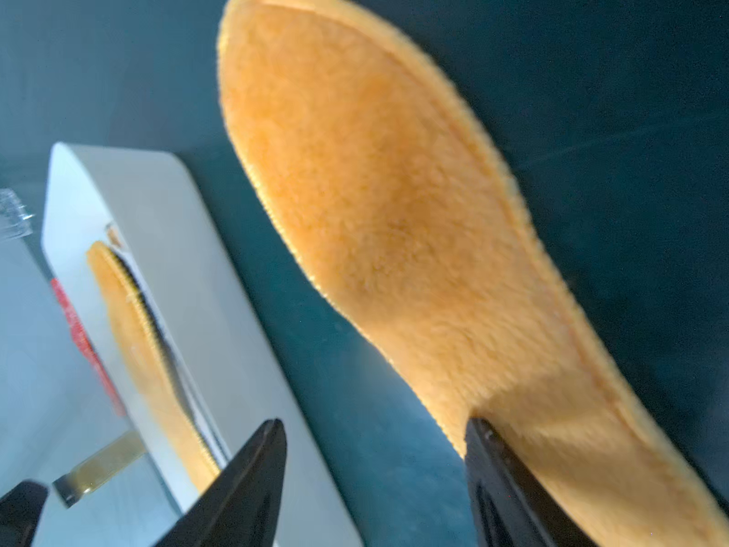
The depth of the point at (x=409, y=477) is 13.6 cm.
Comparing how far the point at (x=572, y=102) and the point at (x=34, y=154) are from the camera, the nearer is the point at (x=572, y=102).
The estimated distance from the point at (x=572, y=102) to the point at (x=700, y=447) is 7.9 cm.
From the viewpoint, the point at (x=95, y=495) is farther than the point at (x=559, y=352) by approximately 51.1 cm.
